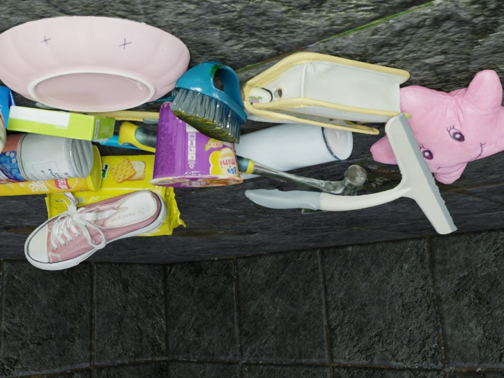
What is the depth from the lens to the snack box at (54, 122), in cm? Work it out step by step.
Edges: (8, 117), (114, 130)
Real span parallel to the image plane ~ 11.6 cm
Span in the image = sqrt((114 - 8)**2 + (130 - 117)**2) = 107 px
Focal length ~ 640 px
Depth = focal length * real span / span in the image = 640 * 11.6 / 107 = 69.4 cm
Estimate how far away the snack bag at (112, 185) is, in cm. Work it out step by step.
Edges: (45, 198), (175, 195)
Real span parallel to the image plane ~ 21.6 cm
Span in the image = sqrt((175 - 45)**2 + (198 - 195)**2) = 130 px
Depth = focal length * real span / span in the image = 640 * 21.6 / 130 = 106.3 cm
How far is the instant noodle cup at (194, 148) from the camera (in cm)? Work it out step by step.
Edges: (150, 181), (242, 181)
Real span parallel to the image plane ~ 11.1 cm
Span in the image = 242 - 150 = 92 px
Depth = focal length * real span / span in the image = 640 * 11.1 / 92 = 77.2 cm
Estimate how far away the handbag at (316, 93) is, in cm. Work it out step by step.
Edges: (244, 84), (399, 102)
Real span parallel to the image plane ~ 17.9 cm
Span in the image = sqrt((399 - 244)**2 + (102 - 84)**2) = 156 px
Depth = focal length * real span / span in the image = 640 * 17.9 / 156 = 73.4 cm
